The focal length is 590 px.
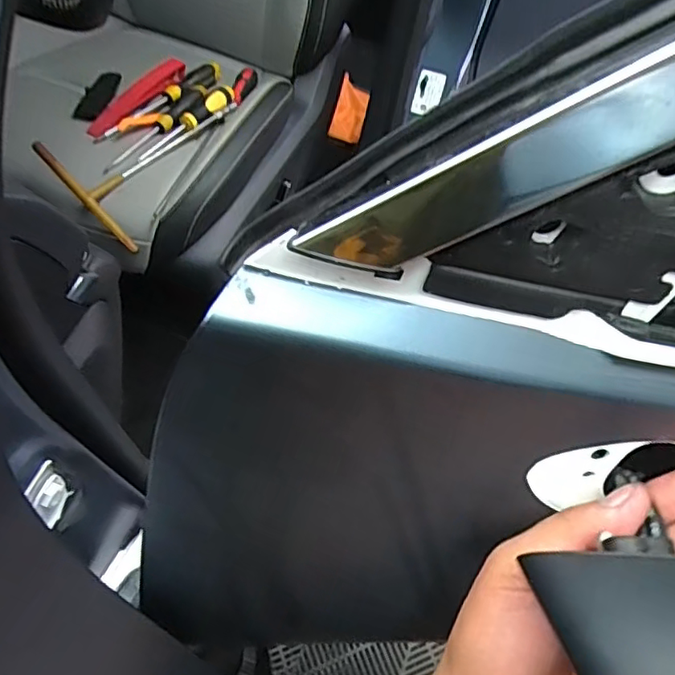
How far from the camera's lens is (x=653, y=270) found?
7.81 inches

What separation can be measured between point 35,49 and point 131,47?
1.222ft

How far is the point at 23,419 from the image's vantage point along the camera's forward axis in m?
0.219

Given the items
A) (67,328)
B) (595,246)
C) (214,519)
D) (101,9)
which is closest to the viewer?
(595,246)

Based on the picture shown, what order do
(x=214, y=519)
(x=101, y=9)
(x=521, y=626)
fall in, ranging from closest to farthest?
(x=521, y=626)
(x=214, y=519)
(x=101, y=9)

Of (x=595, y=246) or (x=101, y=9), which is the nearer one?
(x=595, y=246)

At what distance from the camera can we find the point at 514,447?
26.4 cm

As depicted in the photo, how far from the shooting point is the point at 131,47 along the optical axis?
1071 millimetres

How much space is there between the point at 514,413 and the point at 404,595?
0.114 metres

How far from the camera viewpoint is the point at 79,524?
0.286 metres

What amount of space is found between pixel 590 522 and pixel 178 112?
878 millimetres

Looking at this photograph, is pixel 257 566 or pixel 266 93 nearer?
pixel 257 566

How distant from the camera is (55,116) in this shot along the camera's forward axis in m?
0.838

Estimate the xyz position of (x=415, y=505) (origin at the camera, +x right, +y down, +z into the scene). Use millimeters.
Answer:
(36, 78, 274)

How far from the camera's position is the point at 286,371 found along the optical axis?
0.222 metres

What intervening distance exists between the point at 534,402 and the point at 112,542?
9.10 inches

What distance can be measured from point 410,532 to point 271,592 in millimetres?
81

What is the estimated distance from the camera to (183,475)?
25.7cm

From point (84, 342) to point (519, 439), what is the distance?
0.333 metres

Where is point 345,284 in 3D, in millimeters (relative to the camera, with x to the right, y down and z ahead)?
(3, -19, 209)

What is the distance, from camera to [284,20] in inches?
39.85

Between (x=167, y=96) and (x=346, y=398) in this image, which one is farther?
(x=167, y=96)

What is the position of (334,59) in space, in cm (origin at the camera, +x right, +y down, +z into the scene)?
(-0.5, -49.7, 104.9)
